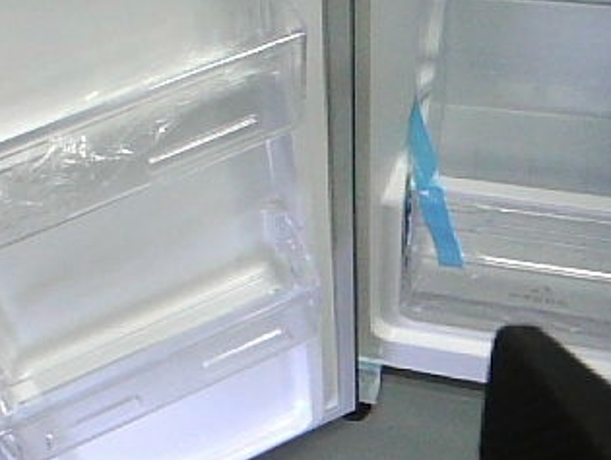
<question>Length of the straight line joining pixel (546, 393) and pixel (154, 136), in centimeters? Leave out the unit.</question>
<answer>47.6</answer>
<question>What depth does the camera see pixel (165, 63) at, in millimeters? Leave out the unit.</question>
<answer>611</answer>
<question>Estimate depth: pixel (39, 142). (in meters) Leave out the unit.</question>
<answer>0.516</answer>
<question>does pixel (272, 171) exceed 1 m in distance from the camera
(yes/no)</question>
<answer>No</answer>
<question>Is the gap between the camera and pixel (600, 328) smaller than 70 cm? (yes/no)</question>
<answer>No</answer>
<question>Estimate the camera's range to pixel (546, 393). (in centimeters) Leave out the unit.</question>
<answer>10.5</answer>
